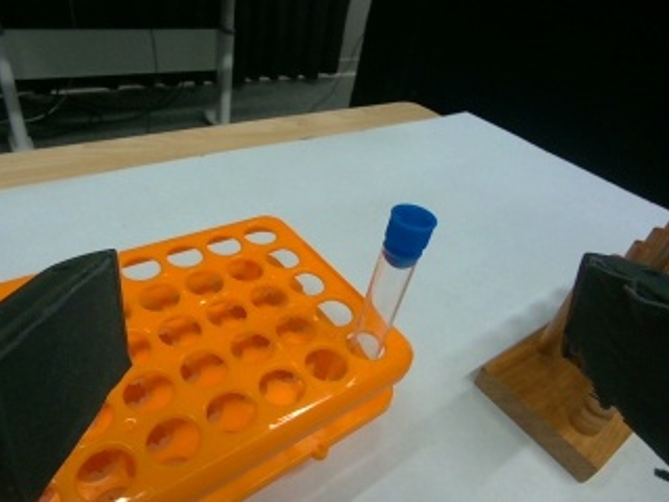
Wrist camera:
From the camera, how far is pixel 325,42?
1) 457.6 cm
2) 140.5 cm
3) 253.5 cm
4) 825.9 cm
3
Say which is nearer to the lens: pixel 5,59 or pixel 99,26.
1) pixel 99,26
2) pixel 5,59
2
Okay, how far behind pixel 149,375 does pixel 241,126 sit?
1) 16.5 cm
2) 7.7 cm
3) 3.6 cm
4) 35.5 cm
4
How far into the scene is pixel 546,417, counting from the camera?
1) 23.5 cm
2) 41.8 cm
3) 13.2 cm
4) 74.3 cm
1
what is distance of pixel 256,383 to the camera
1) 12.4 cm
2) 8.8 cm
3) 6.3 cm
4) 17.6 cm
4
